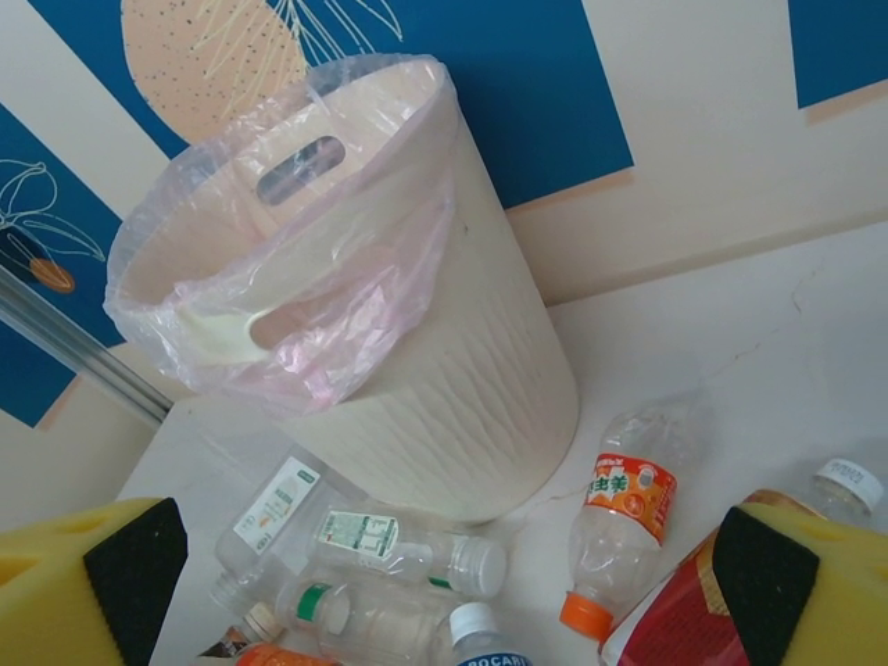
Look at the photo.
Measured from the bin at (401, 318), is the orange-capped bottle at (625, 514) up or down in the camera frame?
Down

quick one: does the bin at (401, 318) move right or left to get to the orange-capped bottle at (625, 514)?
Right

